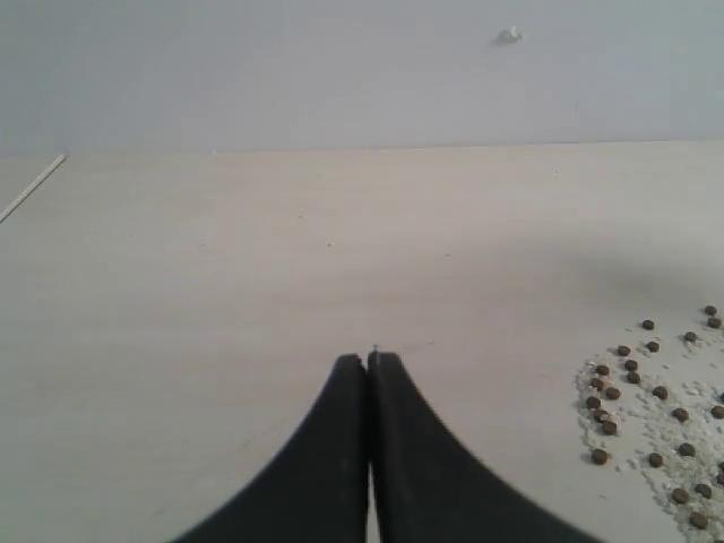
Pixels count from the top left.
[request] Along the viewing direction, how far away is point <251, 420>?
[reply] Estimated at 34.9 cm.
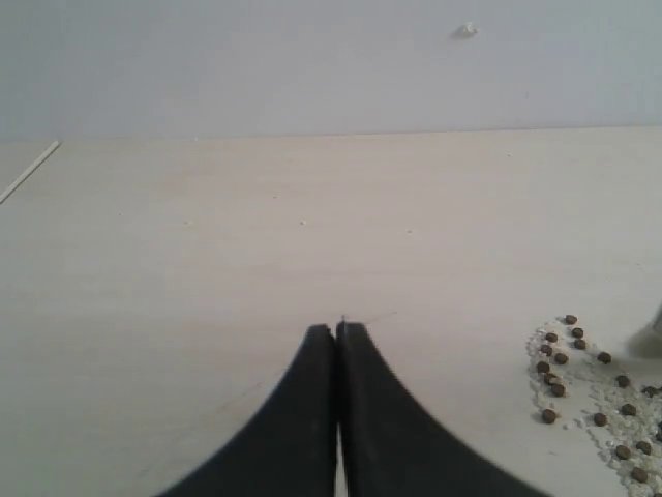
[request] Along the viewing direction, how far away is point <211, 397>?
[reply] Estimated at 34.0 cm.
